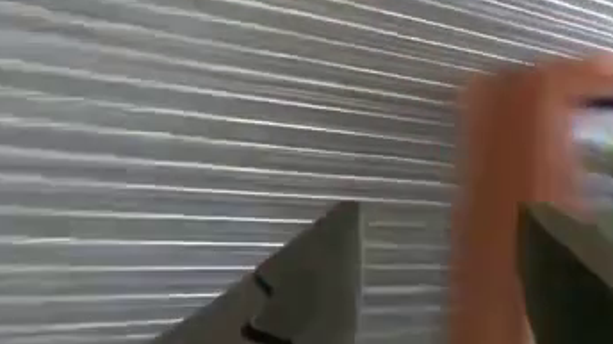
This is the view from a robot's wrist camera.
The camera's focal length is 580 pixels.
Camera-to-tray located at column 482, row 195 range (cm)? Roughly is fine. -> 19
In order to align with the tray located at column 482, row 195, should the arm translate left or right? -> right
